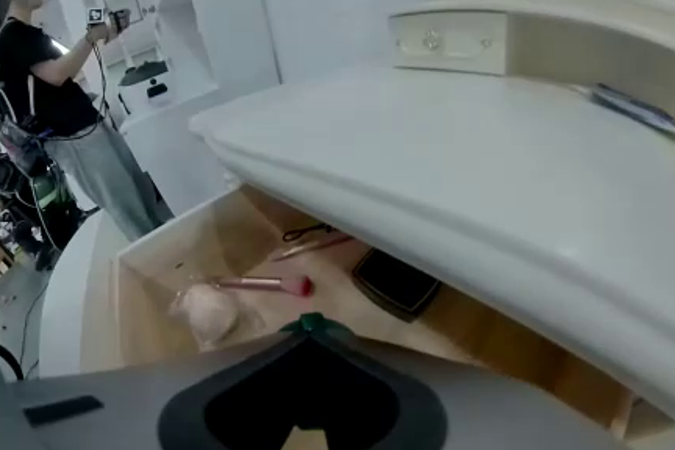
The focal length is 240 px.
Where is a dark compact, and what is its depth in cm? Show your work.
Position in the image: (396, 282)
Edges: (354, 266), (428, 304)
Size in the image = √((428 - 354)² + (304 - 266)²) = 83 px
True size ≈ 6.5 cm
Depth = focal length · true size / size in the image = 240 · 6.5 / 83 = 18.8 cm
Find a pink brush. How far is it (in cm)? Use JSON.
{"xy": [257, 282], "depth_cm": 21.4}
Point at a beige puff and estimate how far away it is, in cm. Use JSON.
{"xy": [203, 310], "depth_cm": 17.4}
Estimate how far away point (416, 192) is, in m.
0.077
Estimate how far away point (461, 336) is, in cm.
14.4
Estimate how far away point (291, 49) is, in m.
0.719
